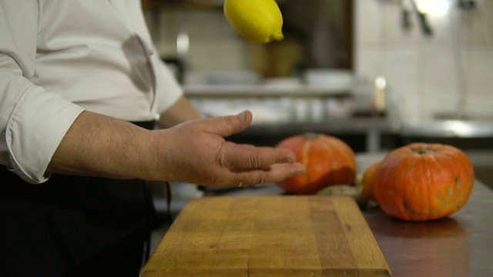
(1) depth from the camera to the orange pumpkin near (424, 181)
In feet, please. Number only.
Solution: 5.2
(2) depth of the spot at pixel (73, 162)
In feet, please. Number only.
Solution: 4.5
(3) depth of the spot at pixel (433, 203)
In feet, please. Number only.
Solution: 5.1
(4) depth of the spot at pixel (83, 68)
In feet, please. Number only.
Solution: 5.1
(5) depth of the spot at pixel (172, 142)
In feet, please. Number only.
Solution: 4.5
